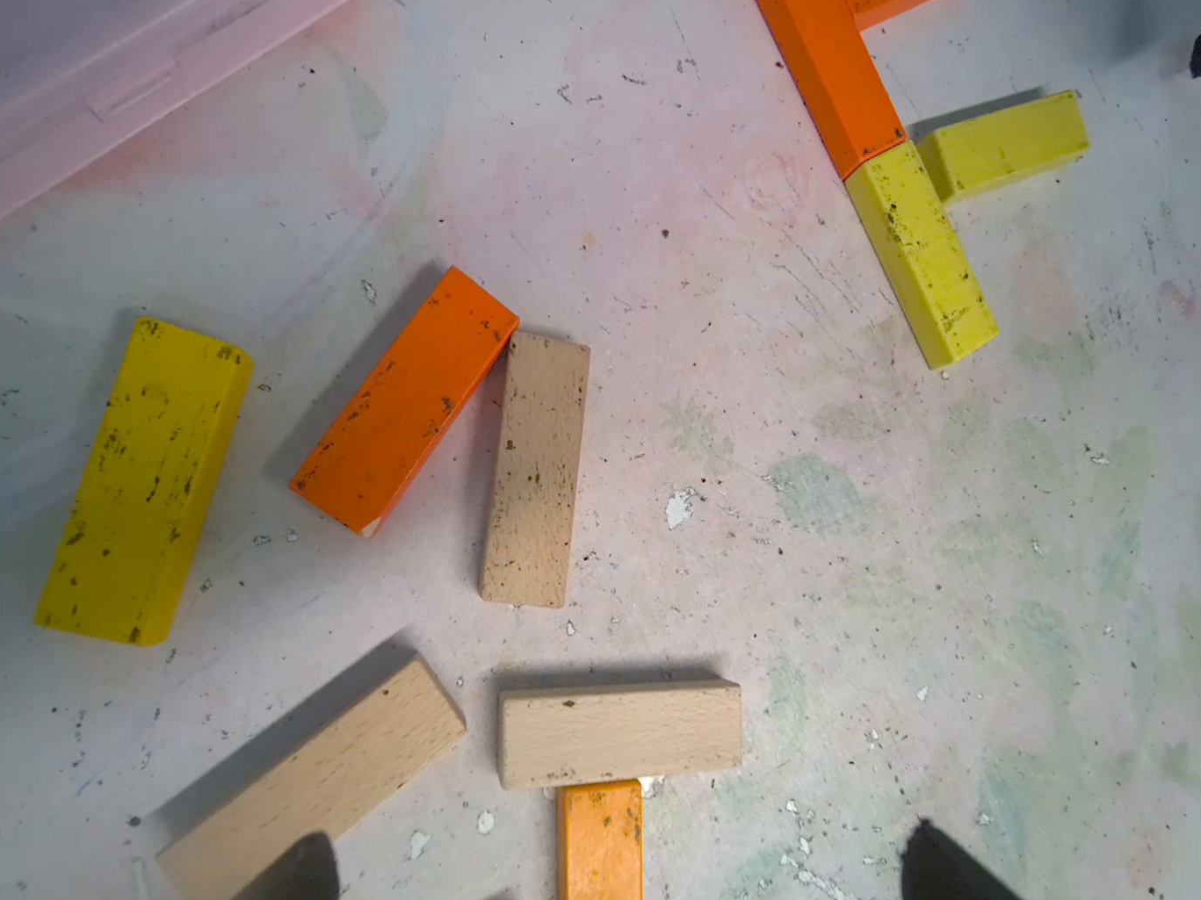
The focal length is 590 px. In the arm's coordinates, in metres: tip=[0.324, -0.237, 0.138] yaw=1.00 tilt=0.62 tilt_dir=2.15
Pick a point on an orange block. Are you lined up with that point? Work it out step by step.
Orange block: pixel (359, 470)
Spot straight below the gripper: (528, 691)
Gap right in the picture: about -0.056 m
Gap up in the picture: about 0.069 m
Picture right, in the arm's axes = (cos(yaw), sin(yaw)) = (cos(1.00), sin(1.00)) = (0.540, 0.841)
Picture up, in the arm's axes = (-sin(yaw), cos(yaw)) = (-0.841, 0.540)
Move = gap right * picture right + gap up * picture up = -0.056 * (0.540, 0.841) + 0.069 * (-0.841, 0.540) = (-0.088, -0.010) m
Goal = tip + move = (0.324, -0.237) + (-0.088, -0.010) = (0.236, -0.247) m
Distance to move = sqrt((-0.088)^2 + (-0.010)^2) = 0.089 m
Lined up (within 0.02 m)? 0.089 >= 0.02, so no
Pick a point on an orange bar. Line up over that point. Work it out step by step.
Orange bar: pixel (599, 838)
Spot straight below the gripper: (528, 691)
Gap right in the picture: about 0.026 m
Gap up in the picture: about -0.049 m
Picture right, in the arm's axes = (cos(yaw), sin(yaw)) = (cos(1.00), sin(1.00)) = (0.540, 0.841)
Picture up, in the arm's axes = (-sin(yaw), cos(yaw)) = (-0.841, 0.540)
Move = gap right * picture right + gap up * picture up = 0.026 * (0.540, 0.841) + (-0.049) * (-0.841, 0.540) = (0.055, -0.005) m
Goal = tip + move = (0.324, -0.237) + (0.055, -0.005) = (0.379, -0.242) m
Distance to move = sqrt(0.055^2 + (-0.005)^2) = 0.055 m
Already lined up (within 0.02 m)? 0.055 >= 0.02, so no
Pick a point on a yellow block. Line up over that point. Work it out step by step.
Yellow block: pixel (160, 443)
Spot straight below the gripper: (528, 691)
Gap right in the picture: about -0.111 m
Gap up in the picture: about 0.075 m
Picture right, in the arm's axes = (cos(yaw), sin(yaw)) = (cos(1.00), sin(1.00)) = (0.540, 0.841)
Picture up, in the arm's axes = (-sin(yaw), cos(yaw)) = (-0.841, 0.540)
Move = gap right * picture right + gap up * picture up = -0.111 * (0.540, 0.841) + 0.075 * (-0.841, 0.540) = (-0.123, -0.053) m
Goal = tip + move = (0.324, -0.237) + (-0.123, -0.053) = (0.201, -0.290) m
Distance to move = sqrt((-0.123)^2 + (-0.053)^2) = 0.134 m
Already lined up (within 0.02 m)? 0.134 >= 0.02, so no
